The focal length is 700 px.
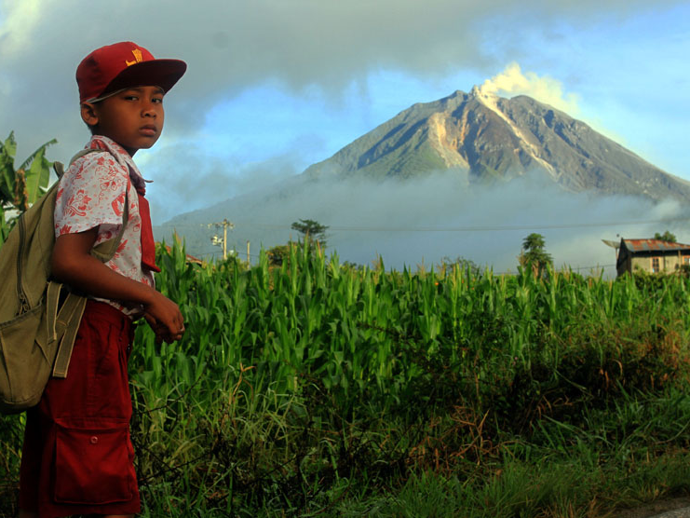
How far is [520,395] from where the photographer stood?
5633 millimetres

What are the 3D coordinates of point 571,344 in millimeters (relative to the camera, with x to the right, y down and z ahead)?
(2087, 787, 6506)

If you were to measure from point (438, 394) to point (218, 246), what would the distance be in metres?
2.49

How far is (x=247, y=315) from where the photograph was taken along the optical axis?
5.94 meters

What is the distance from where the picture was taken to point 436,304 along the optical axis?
24.7ft

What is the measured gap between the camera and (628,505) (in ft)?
12.1

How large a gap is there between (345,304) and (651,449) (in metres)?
2.87

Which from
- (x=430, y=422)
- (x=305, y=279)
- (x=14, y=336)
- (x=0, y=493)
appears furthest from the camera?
(x=305, y=279)

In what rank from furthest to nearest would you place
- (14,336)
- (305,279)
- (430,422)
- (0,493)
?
(305,279) > (430,422) > (0,493) > (14,336)

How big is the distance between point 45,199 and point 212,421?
2506mm

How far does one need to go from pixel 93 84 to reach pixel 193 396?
295cm

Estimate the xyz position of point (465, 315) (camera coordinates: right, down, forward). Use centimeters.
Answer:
(127, 60, 746)

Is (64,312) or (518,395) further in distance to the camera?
(518,395)

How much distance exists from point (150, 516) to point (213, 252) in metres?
3.78

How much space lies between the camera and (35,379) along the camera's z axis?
2016mm

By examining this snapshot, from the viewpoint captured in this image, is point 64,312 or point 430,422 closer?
point 64,312

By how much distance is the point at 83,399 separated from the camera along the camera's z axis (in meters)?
2.05

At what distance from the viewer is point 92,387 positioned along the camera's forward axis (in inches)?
81.2

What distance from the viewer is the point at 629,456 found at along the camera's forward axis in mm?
4615

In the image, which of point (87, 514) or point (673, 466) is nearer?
point (87, 514)

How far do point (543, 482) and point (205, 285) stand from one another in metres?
3.35

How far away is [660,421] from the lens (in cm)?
530

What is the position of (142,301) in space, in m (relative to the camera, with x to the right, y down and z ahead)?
(-0.60, 0.13, 2.08)
